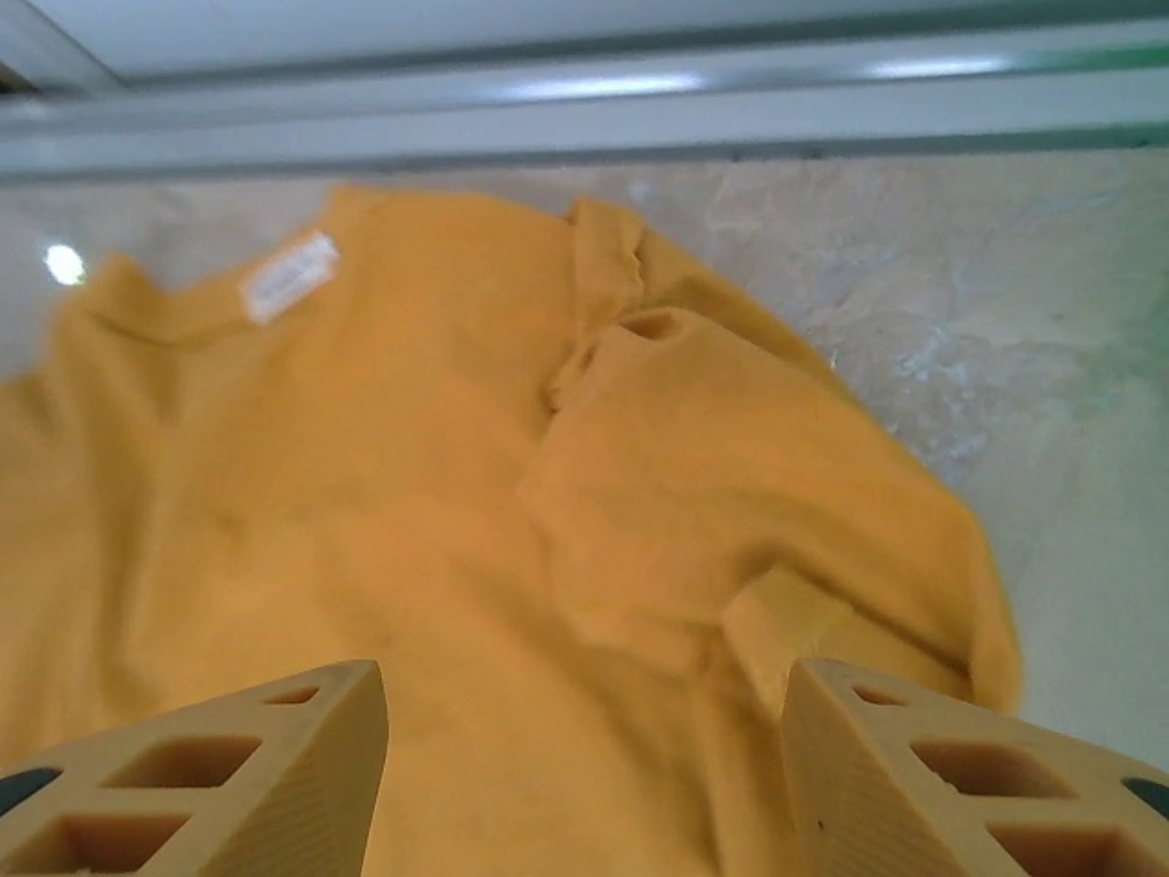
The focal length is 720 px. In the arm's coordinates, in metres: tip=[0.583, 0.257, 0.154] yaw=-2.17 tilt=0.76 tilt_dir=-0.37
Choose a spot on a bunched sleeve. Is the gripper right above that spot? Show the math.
Bunched sleeve: at (731, 475)
Spot straight below the gripper: (673, 662)
Offset right in the image ≈ 0.018 m
Offset up in the image ≈ 0.046 m
Image right, in the arm's axes = (cos(yaw), sin(yaw)) = (cos(-2.17), sin(-2.17)) = (-0.564, -0.826)
Image up, in the arm's axes = (-sin(yaw), cos(yaw)) = (0.826, -0.564)
Move = offset right × image right + offset up × image up = 0.018 × (-0.564, -0.826) + 0.046 × (0.826, -0.564) = (0.028, -0.041) m
Goal = tip + move = (0.583, 0.257) + (0.028, -0.041) = (0.611, 0.216) m
Length of the move = √(0.028² + (-0.041)²) = 0.050 m
Lined up (within 0.02 m)? 0.050 ≥ 0.02, so no
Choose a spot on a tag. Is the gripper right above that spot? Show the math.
Tag: at (294, 274)
Spot straight below the gripper: (673, 662)
Offset right in the image ≈ -0.145 m
Offset up in the image ≈ 0.142 m
Image right, in the arm's axes = (cos(yaw), sin(yaw)) = (cos(-2.17), sin(-2.17)) = (-0.564, -0.826)
Image up, in the arm's axes = (-sin(yaw), cos(yaw)) = (0.826, -0.564)
Move = offset right × image right + offset up × image up = -0.145 × (-0.564, -0.826) + 0.142 × (0.826, -0.564) = (0.199, 0.040) m
Goal = tip + move = (0.583, 0.257) + (0.199, 0.040) = (0.782, 0.297) m
Length of the move = √(0.199² + 0.040²) = 0.203 m
Lined up (within 0.02 m)? 0.203 ≥ 0.02, so no
